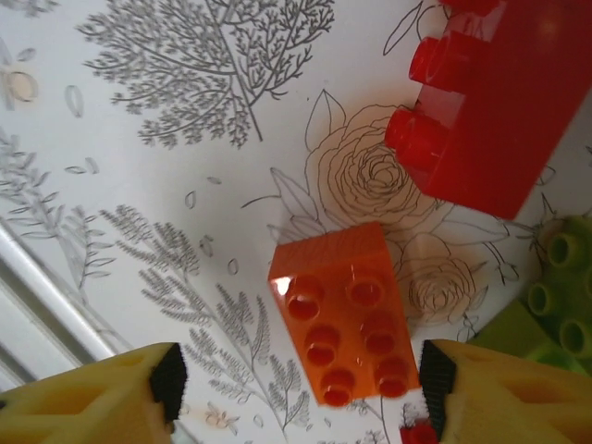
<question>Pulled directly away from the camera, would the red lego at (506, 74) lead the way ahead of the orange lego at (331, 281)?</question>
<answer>No</answer>
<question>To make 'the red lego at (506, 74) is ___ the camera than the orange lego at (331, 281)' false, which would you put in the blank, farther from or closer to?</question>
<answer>Farther from</answer>
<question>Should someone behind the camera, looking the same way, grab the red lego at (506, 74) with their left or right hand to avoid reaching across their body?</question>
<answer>Right</answer>
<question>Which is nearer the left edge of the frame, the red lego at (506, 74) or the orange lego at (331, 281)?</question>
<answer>The orange lego</answer>
